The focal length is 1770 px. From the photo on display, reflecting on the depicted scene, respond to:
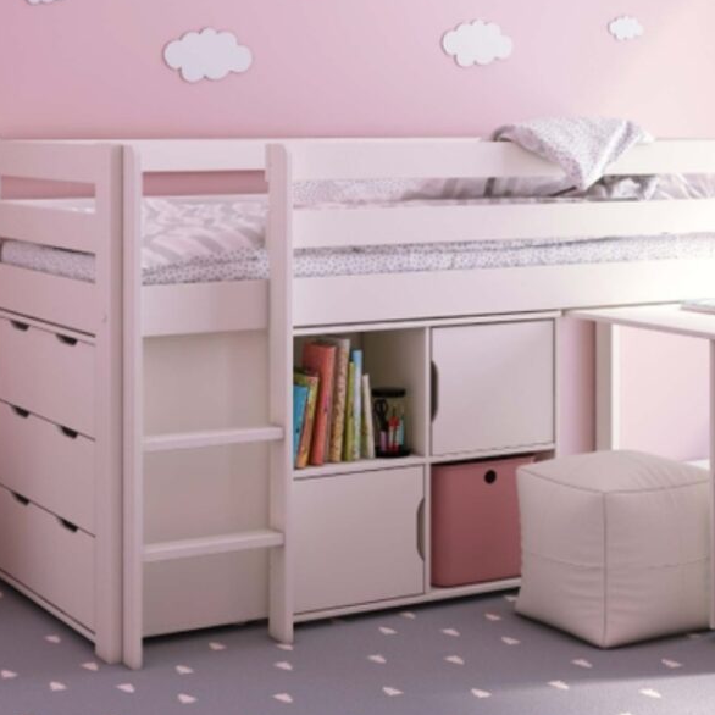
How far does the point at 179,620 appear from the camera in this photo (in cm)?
358

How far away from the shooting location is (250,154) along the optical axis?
399 centimetres

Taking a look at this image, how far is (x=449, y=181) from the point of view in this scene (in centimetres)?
392

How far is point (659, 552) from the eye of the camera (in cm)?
348

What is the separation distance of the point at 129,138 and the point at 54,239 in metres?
0.63

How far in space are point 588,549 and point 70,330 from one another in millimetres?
1120

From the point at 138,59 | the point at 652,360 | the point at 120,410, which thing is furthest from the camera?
the point at 652,360

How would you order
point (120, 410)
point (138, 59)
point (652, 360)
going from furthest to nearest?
point (652, 360) > point (138, 59) > point (120, 410)

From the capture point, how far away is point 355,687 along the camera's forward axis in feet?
10.7

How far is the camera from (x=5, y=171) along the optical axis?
389cm

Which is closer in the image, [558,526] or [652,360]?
[558,526]

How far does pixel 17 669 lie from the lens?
133 inches

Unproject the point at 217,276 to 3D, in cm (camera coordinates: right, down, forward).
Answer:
(-27, -16, 350)

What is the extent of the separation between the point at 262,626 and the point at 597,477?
0.76m

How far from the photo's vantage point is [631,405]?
16.1 feet

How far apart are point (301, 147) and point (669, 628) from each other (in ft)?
3.96

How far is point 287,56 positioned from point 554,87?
0.80 m

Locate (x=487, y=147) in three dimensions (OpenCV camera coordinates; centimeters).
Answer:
(28, -46, 383)

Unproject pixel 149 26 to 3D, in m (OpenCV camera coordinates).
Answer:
(-0.49, -0.78, 4.17)

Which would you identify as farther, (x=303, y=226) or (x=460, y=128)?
(x=460, y=128)

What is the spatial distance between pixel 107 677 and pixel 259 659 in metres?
0.30

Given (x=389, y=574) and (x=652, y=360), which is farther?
(x=652, y=360)

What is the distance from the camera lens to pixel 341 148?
11.7 ft
